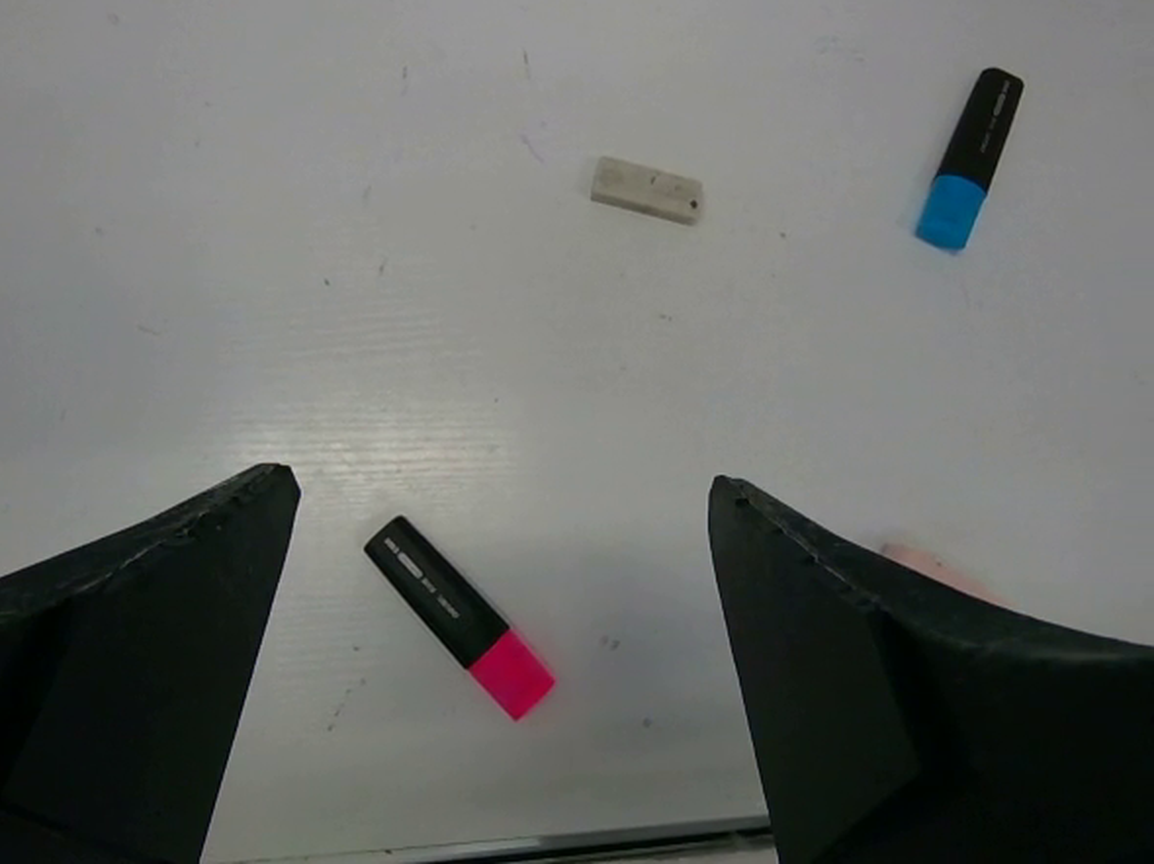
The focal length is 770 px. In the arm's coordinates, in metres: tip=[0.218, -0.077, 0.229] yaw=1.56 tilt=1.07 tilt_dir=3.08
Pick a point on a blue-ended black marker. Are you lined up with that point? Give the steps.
Blue-ended black marker: at (969, 165)
Where the gripper would land if it went straight down: (479, 524)
Error right in the picture ≈ 0.247 m
Error up in the picture ≈ 0.183 m
Picture right, in the arm's axes = (cos(yaw), sin(yaw)) = (cos(1.56), sin(1.56)) = (0.011, 1.000)
Picture up, in the arm's axes = (-sin(yaw), cos(yaw)) = (-1.000, 0.011)
Move = error right × picture right + error up × picture up = 0.247 × (0.011, 1.000) + 0.183 × (-1.000, 0.011) = (-0.180, 0.249) m
Goal = tip + move = (0.218, -0.077) + (-0.180, 0.249) = (0.038, 0.172) m
Length of the move = √((-0.180)² + 0.249²) = 0.307 m
Lined up (within 0.02 m)? 0.307 ≥ 0.02, so no
